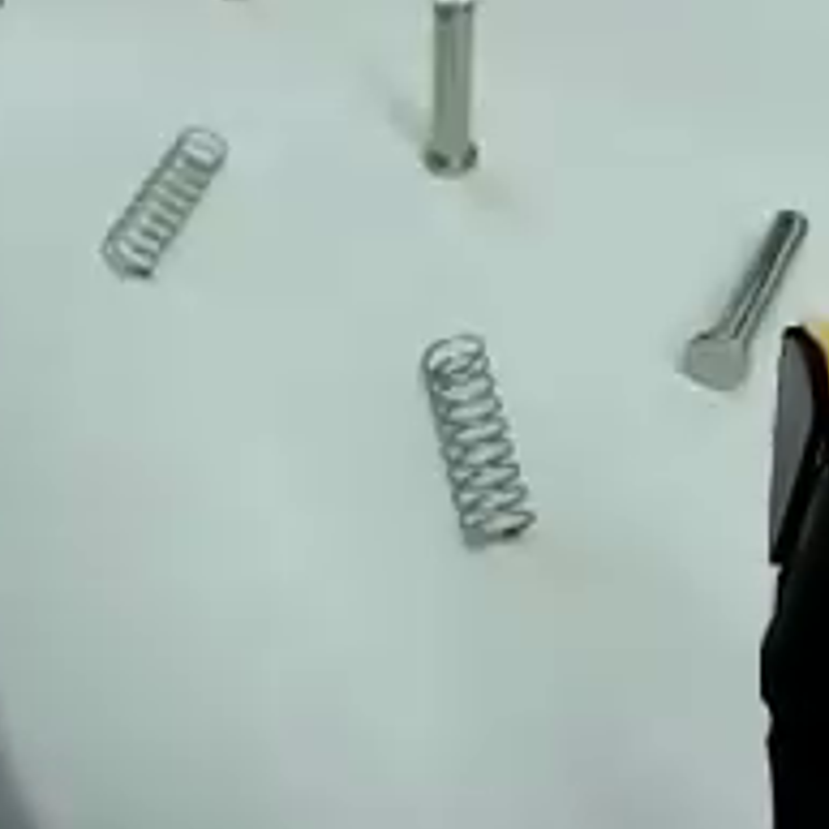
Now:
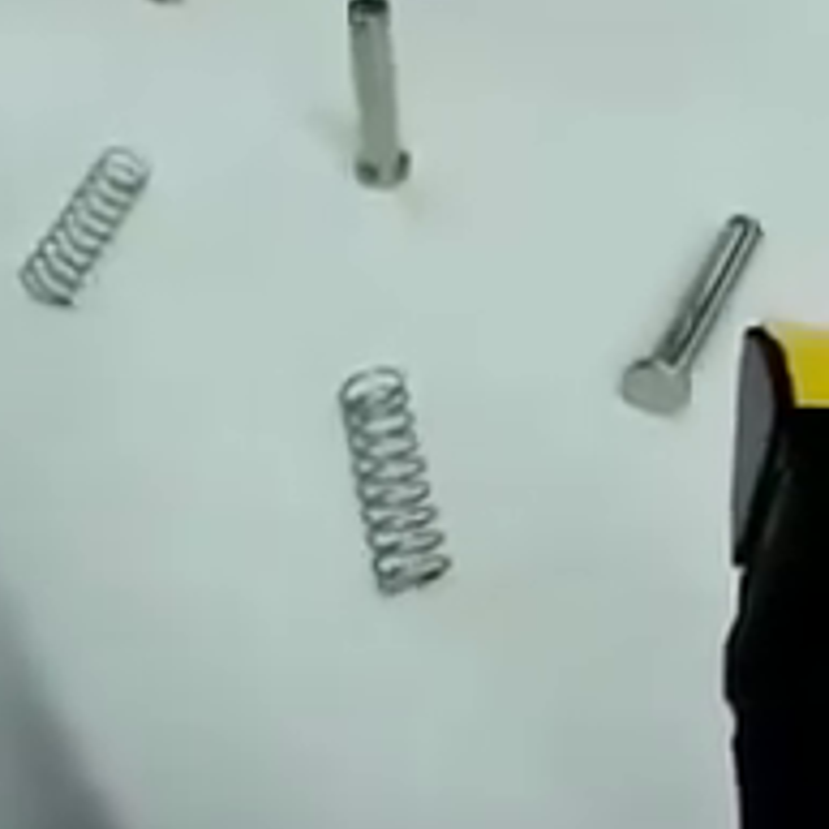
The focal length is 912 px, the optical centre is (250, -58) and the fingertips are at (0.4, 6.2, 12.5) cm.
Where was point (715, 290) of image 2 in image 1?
[768, 275]
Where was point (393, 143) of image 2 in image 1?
[464, 136]
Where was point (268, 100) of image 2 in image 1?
[336, 93]
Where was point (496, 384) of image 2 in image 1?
[567, 360]
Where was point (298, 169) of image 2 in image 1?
[369, 157]
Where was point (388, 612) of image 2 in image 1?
[471, 567]
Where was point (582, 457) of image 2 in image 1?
[647, 427]
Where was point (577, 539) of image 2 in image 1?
[647, 501]
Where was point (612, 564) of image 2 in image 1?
[680, 526]
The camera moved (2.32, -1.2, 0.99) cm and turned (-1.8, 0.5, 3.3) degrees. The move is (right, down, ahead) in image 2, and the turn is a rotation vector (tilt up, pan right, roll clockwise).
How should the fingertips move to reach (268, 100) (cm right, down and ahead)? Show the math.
Same point in image 1: (336, 93)
Lens distortion: small
Without the rotation = (336, 93) rotated by (1.8, -0.5, -3.3) degrees = (335, 59)
Shift in x = 335 - 268 = 67 px
Pixels from centre = 335 - 250 = 85 px
Depth = (focal length * move right - pixels from centre * move ahead) / shift = (912 * 2.32 - 85 * 0.99) / 67 = (2115.84 - 84.15) / 67 = 2031.69 / 67 = 30.3 cm
Right of the camera = (x - centre x) * depth / focal length = (268 - 250) * 30.3 / 912 = 0.6 cm
Down from the camera = (y - centre y) * depth / focal length = (100 - (-58)) * 30.3 / 912 = 5.2 cm
Offset = (right, down, depth) - fingertips = (0.6, 5.2, 30.3) - (0.4, 6.2, 12.5) = (0.2, -1.0, 17.8) cm
Between the fingers? no
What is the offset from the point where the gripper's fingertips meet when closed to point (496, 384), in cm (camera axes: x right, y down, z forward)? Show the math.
Same point in image 1: (567, 360)
Lens distortion: too large to triangulate
Depth by eye: about 18.9 cm
Right of the camera: about 5.7 cm
Down from the camera: about 10.3 cm
Offset = (right, down, depth) - fingertips = (5.7, 10.3, 18.9) - (0.4, 6.2, 12.5) = (5.3, 4.1, 6.4) cm
Between the fingers? no
